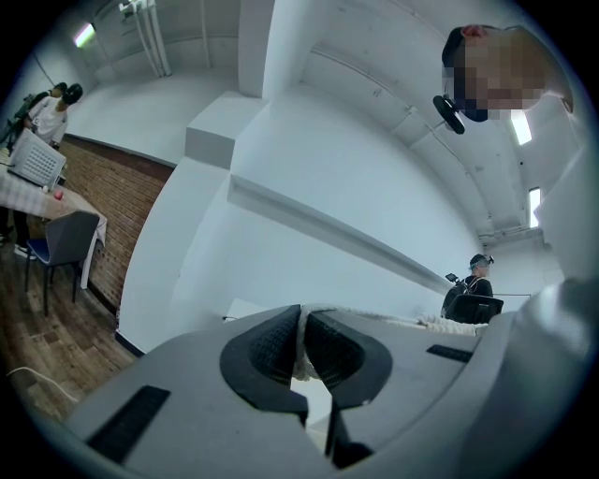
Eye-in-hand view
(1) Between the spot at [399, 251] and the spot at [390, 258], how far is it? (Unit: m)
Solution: ~0.151 m
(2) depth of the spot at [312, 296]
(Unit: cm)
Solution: ~104.2 cm
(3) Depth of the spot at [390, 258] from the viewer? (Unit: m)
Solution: ~1.267 m
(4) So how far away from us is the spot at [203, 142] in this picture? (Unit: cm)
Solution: ~74.1 cm
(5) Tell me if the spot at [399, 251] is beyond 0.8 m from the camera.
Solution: yes
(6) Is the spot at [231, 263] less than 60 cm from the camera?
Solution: no
